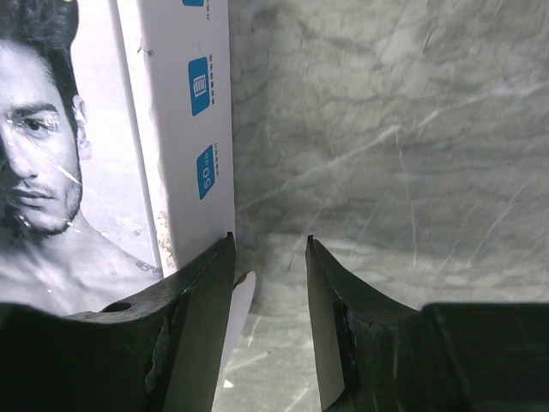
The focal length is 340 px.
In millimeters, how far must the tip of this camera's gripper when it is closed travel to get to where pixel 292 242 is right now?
21

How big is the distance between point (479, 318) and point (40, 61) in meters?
0.111

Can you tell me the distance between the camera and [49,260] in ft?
0.382

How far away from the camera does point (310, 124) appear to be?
136 millimetres

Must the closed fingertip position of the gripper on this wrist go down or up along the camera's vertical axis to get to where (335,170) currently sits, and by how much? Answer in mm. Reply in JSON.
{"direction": "up", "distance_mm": 33}

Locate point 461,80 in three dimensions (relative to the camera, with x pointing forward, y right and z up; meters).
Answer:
(0.118, 0.064, 0.044)

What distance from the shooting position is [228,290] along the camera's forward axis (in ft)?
0.436

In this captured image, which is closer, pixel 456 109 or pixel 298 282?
pixel 456 109

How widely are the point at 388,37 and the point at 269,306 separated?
14.5 cm

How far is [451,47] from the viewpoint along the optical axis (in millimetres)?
114

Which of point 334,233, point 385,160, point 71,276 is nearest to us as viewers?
point 71,276

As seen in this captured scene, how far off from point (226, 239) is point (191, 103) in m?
0.059

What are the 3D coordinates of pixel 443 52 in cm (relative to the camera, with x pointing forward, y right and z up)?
(11.5, 5.6, 5.2)

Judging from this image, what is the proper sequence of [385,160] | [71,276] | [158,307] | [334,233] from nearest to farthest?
[158,307], [71,276], [385,160], [334,233]

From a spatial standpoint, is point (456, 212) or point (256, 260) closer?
point (456, 212)

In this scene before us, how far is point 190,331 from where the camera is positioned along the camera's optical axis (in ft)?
0.269

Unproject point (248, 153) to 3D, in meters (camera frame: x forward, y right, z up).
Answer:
(0.148, -0.014, 0.022)

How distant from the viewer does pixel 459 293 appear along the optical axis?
6.40 inches

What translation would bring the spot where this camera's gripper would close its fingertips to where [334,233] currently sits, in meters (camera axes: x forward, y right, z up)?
(0.010, 0.031, 0.005)

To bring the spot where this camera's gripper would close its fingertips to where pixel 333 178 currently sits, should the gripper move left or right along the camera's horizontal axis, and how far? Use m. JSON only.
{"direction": "right", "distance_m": 0.028}

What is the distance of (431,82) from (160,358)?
0.120 metres

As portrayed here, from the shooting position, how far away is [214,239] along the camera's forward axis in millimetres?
138

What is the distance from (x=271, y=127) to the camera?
14.0 cm

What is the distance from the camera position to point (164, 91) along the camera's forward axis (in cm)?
9.0

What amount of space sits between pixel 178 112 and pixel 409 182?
0.312 feet

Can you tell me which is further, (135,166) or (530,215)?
(530,215)

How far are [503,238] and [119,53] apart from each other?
0.158 meters
